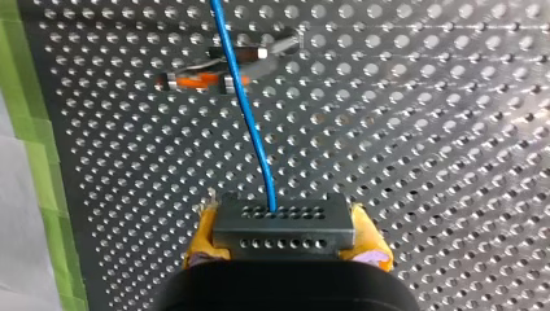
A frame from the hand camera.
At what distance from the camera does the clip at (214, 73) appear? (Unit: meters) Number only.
0.159
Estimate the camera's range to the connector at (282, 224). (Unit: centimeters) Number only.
11.4
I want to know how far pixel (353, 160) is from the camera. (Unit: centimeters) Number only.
32.4
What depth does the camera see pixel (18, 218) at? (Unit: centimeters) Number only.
47.1
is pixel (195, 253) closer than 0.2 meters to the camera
yes
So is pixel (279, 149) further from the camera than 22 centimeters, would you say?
yes
